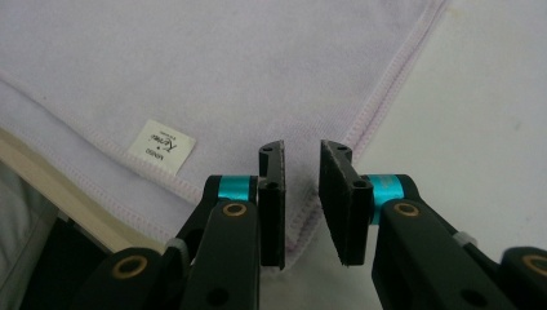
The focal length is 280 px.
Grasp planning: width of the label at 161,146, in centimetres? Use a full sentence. The label at 161,146 measures 2.1 centimetres across.
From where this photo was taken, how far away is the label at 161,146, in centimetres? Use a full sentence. The label at 161,146 lies at roughly 13.9 centimetres from the camera.
